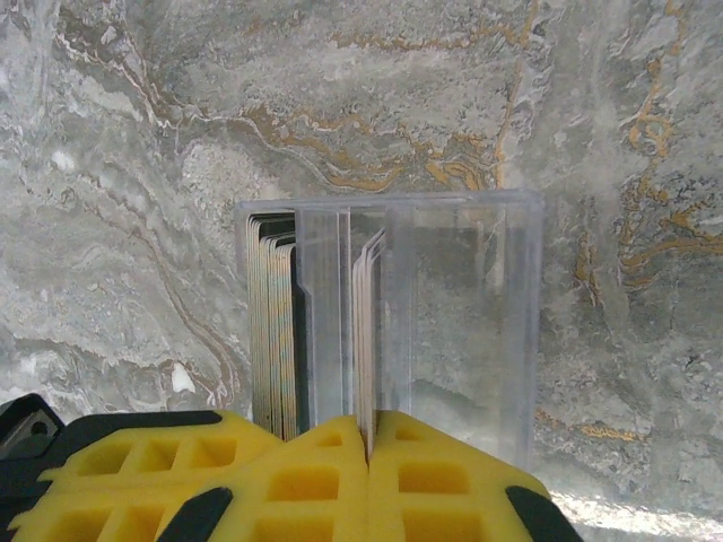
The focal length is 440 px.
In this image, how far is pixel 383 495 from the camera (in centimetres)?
6.2

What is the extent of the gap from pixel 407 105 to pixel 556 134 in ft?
0.171

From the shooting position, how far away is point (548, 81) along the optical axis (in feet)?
0.425

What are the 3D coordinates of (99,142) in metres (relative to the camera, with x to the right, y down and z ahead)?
(-0.164, -0.080, 0.273)

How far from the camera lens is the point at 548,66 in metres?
0.129

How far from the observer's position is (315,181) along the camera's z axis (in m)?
0.182

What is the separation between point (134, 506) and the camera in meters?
0.088

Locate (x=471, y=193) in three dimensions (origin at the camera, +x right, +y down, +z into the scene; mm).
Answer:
(36, -26, 146)

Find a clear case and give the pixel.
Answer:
(462, 315)

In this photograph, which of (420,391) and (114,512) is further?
(420,391)

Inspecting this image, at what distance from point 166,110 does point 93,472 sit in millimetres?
191

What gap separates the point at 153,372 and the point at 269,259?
189mm

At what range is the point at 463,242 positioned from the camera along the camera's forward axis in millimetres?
148

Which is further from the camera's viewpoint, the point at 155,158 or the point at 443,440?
the point at 155,158

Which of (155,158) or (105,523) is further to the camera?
(155,158)

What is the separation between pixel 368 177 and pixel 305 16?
72 mm

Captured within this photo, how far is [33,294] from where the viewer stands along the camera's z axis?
14.11 inches

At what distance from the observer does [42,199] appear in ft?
1.077
